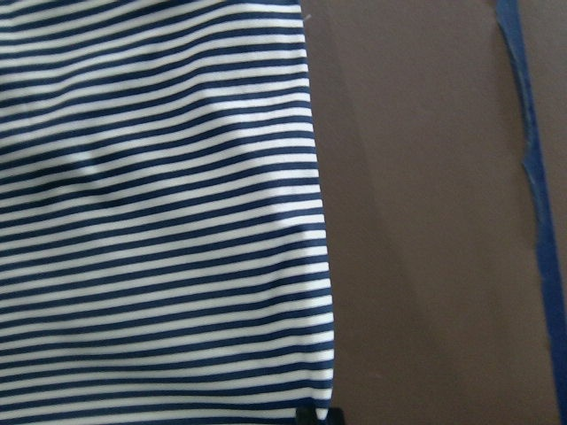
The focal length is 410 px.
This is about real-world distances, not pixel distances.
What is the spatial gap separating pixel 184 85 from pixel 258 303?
104mm

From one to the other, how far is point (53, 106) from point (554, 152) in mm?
231

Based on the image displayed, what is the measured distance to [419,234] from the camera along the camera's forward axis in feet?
0.615

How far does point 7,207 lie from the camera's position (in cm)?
19.3

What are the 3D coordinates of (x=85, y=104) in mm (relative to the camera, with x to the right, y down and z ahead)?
(-92, -49, 189)

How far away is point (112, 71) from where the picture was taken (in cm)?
19.1

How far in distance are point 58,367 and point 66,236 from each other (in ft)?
0.195

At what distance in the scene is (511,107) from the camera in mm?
186

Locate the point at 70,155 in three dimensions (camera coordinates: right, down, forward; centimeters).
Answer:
(-9.7, -2.5, 18.5)

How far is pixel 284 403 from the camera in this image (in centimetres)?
16.8

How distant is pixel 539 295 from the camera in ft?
0.625

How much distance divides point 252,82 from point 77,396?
161mm

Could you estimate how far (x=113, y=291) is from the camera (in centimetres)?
18.2

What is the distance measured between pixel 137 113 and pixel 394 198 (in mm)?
124

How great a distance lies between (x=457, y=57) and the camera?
0.603ft

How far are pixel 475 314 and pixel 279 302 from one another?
92mm

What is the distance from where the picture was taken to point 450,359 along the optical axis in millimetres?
191

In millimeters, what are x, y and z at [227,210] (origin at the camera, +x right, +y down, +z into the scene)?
(-25, 0, 181)
